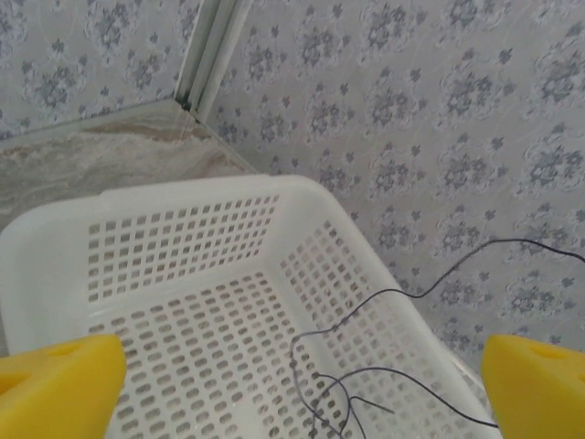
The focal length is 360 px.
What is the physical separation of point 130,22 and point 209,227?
0.253 meters

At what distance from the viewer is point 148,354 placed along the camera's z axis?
0.281 metres

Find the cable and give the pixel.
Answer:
(388, 289)

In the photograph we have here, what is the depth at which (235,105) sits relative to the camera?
1.751ft

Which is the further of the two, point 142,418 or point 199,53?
point 199,53

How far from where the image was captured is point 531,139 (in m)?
0.367

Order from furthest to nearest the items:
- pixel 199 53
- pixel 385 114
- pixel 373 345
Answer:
pixel 199 53 > pixel 385 114 > pixel 373 345

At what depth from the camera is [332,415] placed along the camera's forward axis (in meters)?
0.323

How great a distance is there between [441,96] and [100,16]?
0.361 metres

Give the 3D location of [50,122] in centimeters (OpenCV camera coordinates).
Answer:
(-26.5, -10.5, 38.2)

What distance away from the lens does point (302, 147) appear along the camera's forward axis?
509 mm

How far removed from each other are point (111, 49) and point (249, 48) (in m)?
0.172

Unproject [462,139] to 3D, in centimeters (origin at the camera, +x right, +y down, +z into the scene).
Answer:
(18.5, -9.0, 40.0)

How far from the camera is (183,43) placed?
0.471m

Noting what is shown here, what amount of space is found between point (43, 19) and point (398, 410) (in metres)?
0.461

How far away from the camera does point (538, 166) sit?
0.374 metres

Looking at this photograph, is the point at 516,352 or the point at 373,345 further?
the point at 373,345

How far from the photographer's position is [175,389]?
276mm
